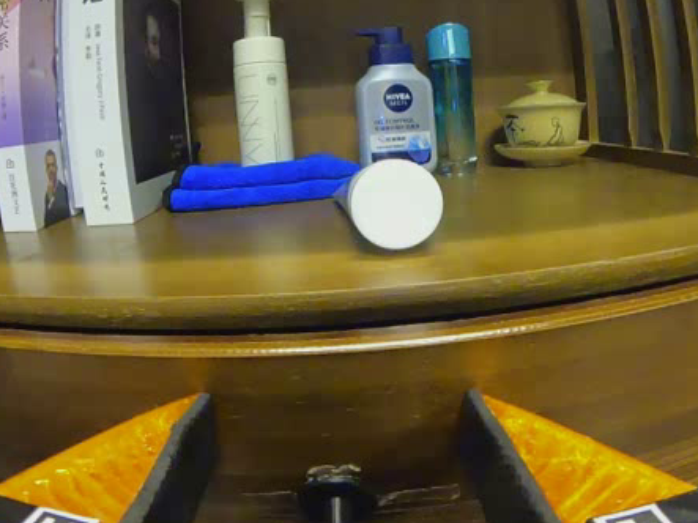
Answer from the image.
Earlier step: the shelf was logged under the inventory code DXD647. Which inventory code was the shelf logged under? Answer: The shelf was logged under the inventory code DXD647.
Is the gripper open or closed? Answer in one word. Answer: Open
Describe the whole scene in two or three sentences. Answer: A wooden shelf holds upright books on the left, a folded blue cloth, several bottles and a lidded cup on a saucer. A tube or bottle lies on its side with its round white end facing the camera. Two gripper fingers with orange and black parts are visible at the bottom of the view.
Tell me the distance between the camera and pixel (46, 429). (in inches) Roughly is fine. Leave out the unit. Answer: 6
